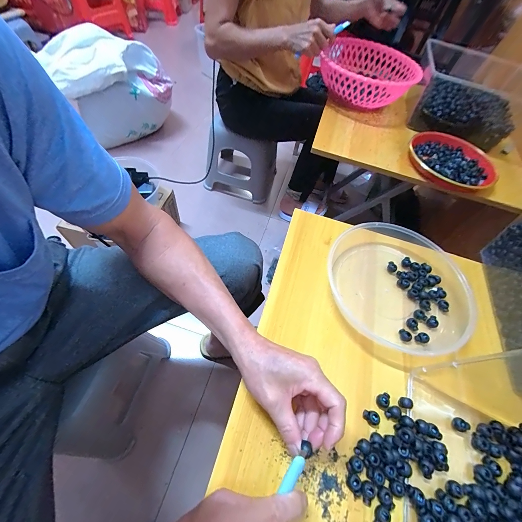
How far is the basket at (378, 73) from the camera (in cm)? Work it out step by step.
Edge pixels: (320, 53), (419, 82)
Actual span ~ 31.6 cm
Span in the image = sqrt((419 - 320)**2 + (82 - 53)**2) = 103 px
Focal length ~ 250 px
Depth = focal length * actual span / span in the image = 250 * 31.6 / 103 = 76.7 cm
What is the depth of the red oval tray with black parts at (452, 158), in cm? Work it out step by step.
Edge pixels: (409, 149), (497, 178)
Actual span ~ 24.1 cm
Span in the image = sqrt((497 - 409)**2 + (178 - 149)**2) = 93 px
Depth = focal length * actual span / span in the image = 250 * 24.1 / 93 = 64.8 cm
